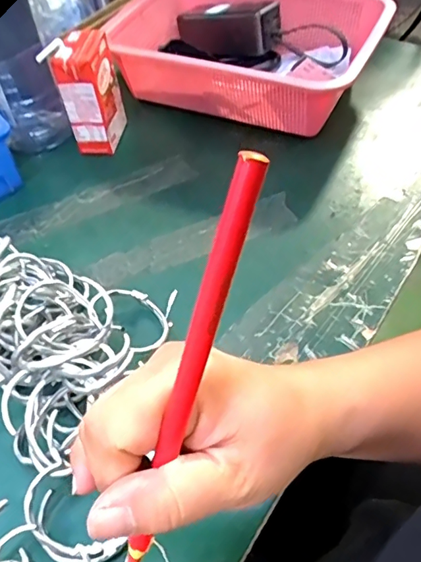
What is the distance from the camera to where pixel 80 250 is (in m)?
0.464

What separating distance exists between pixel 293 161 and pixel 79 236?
23.4 cm

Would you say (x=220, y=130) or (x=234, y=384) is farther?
(x=220, y=130)

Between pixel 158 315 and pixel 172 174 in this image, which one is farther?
pixel 172 174

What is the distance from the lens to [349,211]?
1.550ft

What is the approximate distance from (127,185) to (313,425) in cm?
38.1

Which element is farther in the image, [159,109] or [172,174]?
[159,109]

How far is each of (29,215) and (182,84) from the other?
224 millimetres

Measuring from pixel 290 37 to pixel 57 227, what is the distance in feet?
1.292

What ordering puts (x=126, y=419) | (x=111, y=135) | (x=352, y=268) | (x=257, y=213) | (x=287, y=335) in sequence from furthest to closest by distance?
1. (x=111, y=135)
2. (x=257, y=213)
3. (x=352, y=268)
4. (x=287, y=335)
5. (x=126, y=419)

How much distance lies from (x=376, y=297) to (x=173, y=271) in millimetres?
177

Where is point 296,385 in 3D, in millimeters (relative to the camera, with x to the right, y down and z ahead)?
(36, 43, 199)

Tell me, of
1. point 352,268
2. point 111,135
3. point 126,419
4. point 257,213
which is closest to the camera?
point 126,419

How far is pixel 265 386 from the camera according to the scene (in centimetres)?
18.8

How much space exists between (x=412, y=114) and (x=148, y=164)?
11.69 inches

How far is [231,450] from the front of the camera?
175 millimetres

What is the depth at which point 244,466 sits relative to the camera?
0.175m

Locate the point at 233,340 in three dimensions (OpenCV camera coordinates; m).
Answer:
(0.019, 0.049, 0.391)

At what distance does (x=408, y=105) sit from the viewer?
56.4cm

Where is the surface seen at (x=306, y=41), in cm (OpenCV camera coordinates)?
(12.1, -30.1, 62.9)

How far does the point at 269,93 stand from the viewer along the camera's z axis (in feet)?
1.659

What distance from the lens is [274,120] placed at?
1.770ft

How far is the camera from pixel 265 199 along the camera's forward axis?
0.496 m
